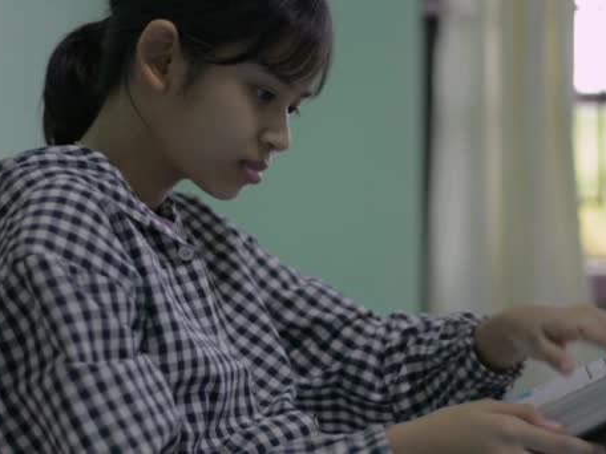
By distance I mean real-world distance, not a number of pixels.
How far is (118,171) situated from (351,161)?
189cm

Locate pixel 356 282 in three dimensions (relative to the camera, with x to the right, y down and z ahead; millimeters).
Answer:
(142, 145, 2813)

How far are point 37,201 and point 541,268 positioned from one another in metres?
2.03

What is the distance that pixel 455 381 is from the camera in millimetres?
1110

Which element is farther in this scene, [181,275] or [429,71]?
[429,71]

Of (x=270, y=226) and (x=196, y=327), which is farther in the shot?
(x=270, y=226)

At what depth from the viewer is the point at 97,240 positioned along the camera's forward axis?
80cm

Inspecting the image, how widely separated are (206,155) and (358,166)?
181 cm

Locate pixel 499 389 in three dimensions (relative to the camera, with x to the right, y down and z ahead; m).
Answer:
(0.21, 0.17, 1.12)

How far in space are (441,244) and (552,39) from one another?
587 millimetres

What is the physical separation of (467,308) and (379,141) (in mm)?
490

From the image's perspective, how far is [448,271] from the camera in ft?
8.96

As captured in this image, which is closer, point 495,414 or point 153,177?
point 495,414

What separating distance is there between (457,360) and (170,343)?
1.21 ft

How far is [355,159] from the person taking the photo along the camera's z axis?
280cm

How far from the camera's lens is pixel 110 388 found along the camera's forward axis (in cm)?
74

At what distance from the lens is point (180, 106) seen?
100 centimetres

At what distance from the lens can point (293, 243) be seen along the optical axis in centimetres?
282

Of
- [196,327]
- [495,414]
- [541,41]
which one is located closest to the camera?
[495,414]

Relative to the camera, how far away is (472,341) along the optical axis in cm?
109

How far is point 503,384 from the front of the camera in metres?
1.11

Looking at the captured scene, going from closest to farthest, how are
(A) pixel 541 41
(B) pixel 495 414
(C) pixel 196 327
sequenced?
(B) pixel 495 414 < (C) pixel 196 327 < (A) pixel 541 41

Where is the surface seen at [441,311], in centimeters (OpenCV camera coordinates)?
(36, 22, 276)
